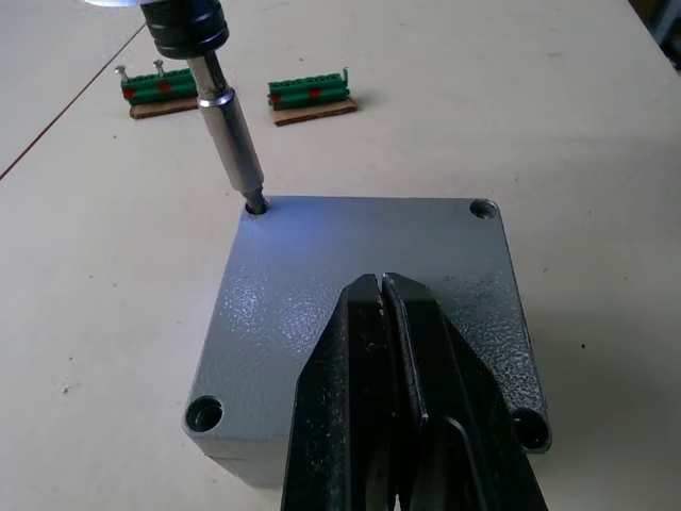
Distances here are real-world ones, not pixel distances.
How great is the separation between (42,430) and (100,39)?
0.306 metres

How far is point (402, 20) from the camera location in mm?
323

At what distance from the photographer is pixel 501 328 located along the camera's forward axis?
0.333 feet

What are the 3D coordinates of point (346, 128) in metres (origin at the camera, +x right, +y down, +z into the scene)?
(0.003, -0.074, 0.245)

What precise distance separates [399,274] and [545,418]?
0.048m

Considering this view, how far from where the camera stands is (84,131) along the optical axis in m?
0.255

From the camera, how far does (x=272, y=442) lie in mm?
89

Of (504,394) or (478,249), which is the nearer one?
(504,394)

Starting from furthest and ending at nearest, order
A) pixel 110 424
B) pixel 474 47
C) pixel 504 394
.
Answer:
pixel 474 47
pixel 110 424
pixel 504 394

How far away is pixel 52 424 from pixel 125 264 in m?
0.071

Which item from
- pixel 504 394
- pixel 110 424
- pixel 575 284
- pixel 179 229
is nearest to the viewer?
pixel 504 394

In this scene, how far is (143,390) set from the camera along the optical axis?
15.5 cm

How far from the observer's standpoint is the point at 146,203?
0.215 m

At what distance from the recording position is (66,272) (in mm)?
190

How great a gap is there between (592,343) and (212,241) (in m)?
0.167

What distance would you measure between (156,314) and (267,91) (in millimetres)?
167

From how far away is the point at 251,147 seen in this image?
0.393 feet

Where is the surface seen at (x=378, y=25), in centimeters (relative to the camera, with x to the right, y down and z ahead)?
(2.9, -17.7, 32.0)

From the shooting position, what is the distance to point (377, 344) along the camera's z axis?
0.071 metres

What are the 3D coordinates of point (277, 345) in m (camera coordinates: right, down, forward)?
(-0.015, 0.022, 0.102)

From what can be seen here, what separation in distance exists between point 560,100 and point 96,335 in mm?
281

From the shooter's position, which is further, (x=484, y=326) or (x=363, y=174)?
(x=363, y=174)

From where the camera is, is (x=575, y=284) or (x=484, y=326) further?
(x=575, y=284)
